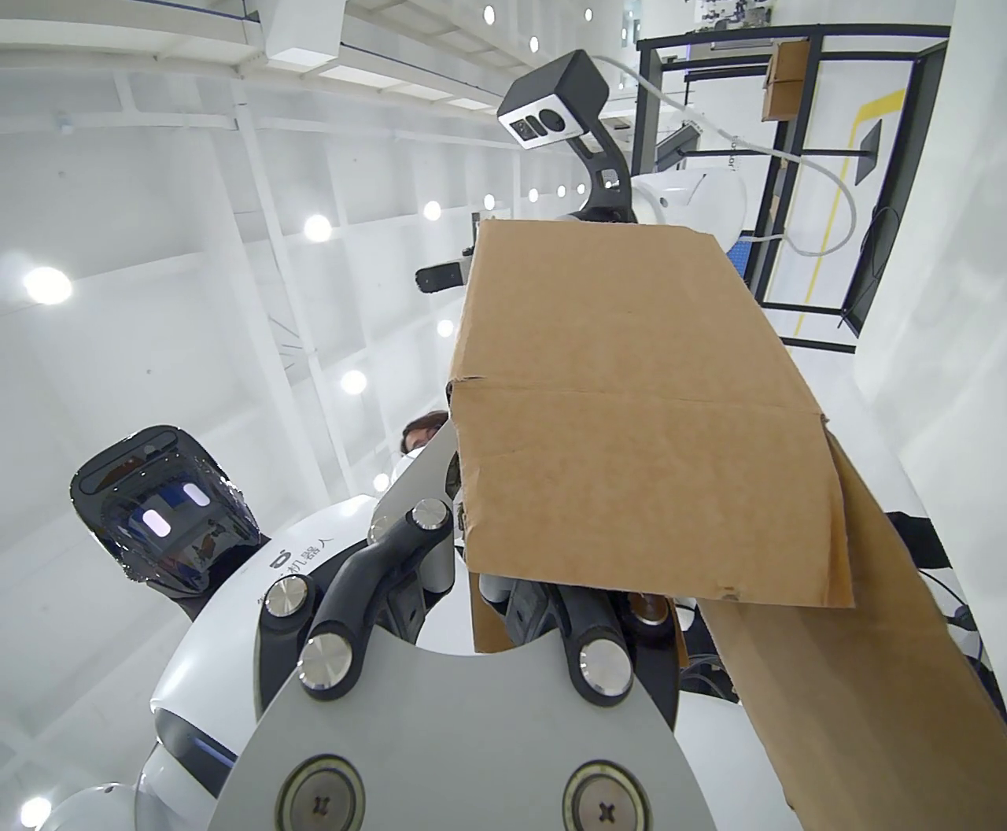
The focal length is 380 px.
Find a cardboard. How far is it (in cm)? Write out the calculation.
Pixel: (631, 411)
Edge pixels: (451, 402), (821, 420)
Span in pixels = sqrt((821 - 451)^2 + (420 - 402)^2) = 370 px
Real span: about 7.3 cm
Depth = focal length * real span / span in pixels = 380 * 7.3 / 370 = 7.5 cm
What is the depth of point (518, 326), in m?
0.085
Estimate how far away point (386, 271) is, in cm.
437.5
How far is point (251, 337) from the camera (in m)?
3.221
